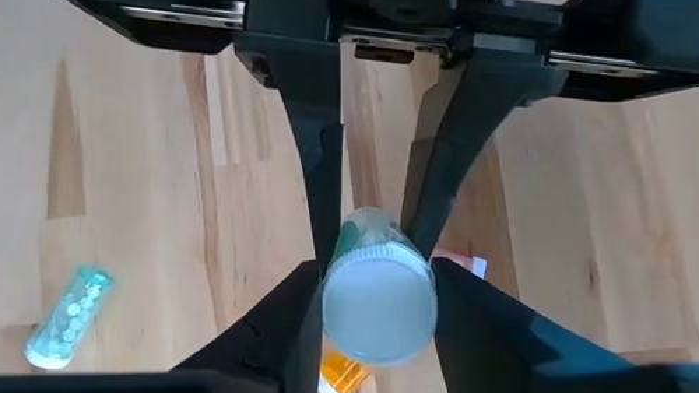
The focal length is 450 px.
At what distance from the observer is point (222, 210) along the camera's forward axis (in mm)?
286

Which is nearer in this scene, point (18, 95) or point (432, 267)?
point (432, 267)

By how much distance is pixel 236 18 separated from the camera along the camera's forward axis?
0.125m

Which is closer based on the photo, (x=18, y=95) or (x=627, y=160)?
(x=627, y=160)

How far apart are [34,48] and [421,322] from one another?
35.1 cm

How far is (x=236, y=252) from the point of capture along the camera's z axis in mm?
282

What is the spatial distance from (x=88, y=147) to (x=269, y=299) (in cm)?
27.9

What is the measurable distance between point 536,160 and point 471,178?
3.7 centimetres

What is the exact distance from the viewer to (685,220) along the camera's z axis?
0.249m

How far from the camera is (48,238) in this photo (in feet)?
0.986

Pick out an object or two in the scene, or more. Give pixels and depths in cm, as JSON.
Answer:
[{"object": "orange bottle", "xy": [341, 376], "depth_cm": 24.8}]

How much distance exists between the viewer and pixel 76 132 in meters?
0.305

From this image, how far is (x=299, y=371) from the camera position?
0.233 ft

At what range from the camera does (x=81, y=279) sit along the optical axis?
0.938 feet

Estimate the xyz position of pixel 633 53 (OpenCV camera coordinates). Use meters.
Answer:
(0.079, -0.039, 0.127)

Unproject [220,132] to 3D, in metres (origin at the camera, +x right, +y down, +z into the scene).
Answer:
(-0.084, -0.042, 0.291)

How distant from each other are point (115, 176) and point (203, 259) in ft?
0.276

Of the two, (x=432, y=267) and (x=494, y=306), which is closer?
(x=494, y=306)
